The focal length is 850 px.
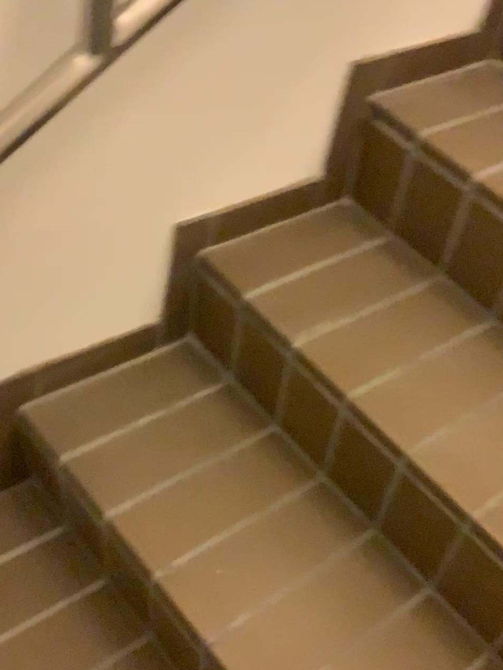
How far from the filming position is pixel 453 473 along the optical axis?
3.31 ft

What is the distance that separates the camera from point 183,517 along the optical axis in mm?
1105

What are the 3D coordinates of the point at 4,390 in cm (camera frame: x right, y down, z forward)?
(-33, 7, 116)

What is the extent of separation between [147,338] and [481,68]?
2.20ft

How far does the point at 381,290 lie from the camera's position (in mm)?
1237

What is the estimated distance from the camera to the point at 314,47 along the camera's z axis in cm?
112

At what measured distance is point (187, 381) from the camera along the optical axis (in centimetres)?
130

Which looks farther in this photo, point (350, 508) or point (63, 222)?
point (350, 508)

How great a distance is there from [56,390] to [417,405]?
508mm

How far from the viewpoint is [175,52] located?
0.98 m

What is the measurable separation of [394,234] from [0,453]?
2.18 ft

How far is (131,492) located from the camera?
112 centimetres

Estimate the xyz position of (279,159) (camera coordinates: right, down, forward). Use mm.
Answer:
(38, -243, 1205)

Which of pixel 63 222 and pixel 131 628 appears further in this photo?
pixel 131 628

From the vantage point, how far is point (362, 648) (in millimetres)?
1015

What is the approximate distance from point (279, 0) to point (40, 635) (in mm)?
863

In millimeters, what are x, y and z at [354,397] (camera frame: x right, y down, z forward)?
(130, 80, 1079)

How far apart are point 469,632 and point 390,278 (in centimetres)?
51

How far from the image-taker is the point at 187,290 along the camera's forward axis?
1244mm

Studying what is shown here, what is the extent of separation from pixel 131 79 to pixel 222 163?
196 mm
